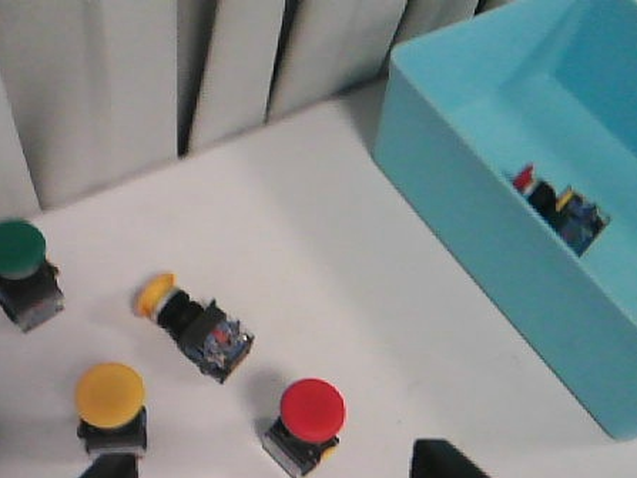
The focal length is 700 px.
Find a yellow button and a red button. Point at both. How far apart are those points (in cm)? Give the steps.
Yellow button: pixel (111, 388), depth ≈ 38.5 cm
Red button: pixel (311, 403), depth ≈ 39.8 cm
Offset in the image plane ≈ 11.1 cm
Depth offset = 39.8 − 38.5 = 1.3 cm
Straight-line distance = √(offset in the image plane² + depth offset²) = √(11.1² + 1.3²) = 11.2 cm
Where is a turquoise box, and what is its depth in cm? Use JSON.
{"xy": [580, 89], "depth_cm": 65.1}
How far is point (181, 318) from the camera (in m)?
0.466
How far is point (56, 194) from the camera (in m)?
0.526
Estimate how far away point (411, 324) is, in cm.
52.1
